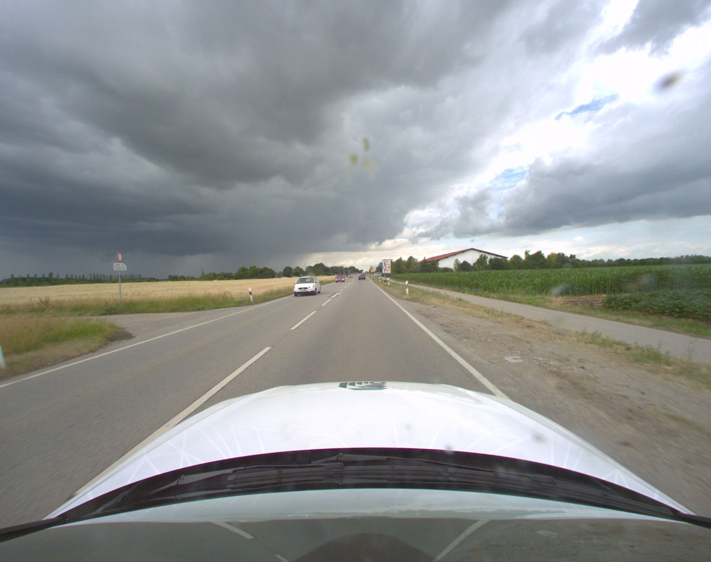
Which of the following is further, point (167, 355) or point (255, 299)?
point (255, 299)

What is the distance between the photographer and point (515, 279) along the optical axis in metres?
22.9

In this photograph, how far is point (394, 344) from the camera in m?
6.19

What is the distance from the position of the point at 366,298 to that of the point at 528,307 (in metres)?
8.79

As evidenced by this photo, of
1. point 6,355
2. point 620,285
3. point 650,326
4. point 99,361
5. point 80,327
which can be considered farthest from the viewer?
point 620,285

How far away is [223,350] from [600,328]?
9.57 meters

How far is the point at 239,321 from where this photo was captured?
10366mm

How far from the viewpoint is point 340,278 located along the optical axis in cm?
6058

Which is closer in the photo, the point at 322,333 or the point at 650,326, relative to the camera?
the point at 322,333

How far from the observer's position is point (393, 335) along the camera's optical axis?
7055 mm

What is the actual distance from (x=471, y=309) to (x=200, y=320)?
10.5 meters

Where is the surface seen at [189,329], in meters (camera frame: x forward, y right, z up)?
(9.18, -5.21, -1.49)

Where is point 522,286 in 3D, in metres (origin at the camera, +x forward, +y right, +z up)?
(17.50, 10.19, -0.33)

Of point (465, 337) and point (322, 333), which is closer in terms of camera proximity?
point (465, 337)

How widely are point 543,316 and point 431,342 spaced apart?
6.38m

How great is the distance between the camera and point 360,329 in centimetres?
800

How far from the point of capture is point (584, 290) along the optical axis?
1658 centimetres

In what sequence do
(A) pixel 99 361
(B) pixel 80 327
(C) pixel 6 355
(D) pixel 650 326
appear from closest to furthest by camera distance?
1. (A) pixel 99 361
2. (C) pixel 6 355
3. (D) pixel 650 326
4. (B) pixel 80 327

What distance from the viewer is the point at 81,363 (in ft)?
19.0

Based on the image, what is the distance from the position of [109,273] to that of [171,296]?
10.6ft

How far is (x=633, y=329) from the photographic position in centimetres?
764

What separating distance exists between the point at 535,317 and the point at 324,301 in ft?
33.9

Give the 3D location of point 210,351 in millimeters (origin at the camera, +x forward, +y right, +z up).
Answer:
(6203, -3060, -1461)
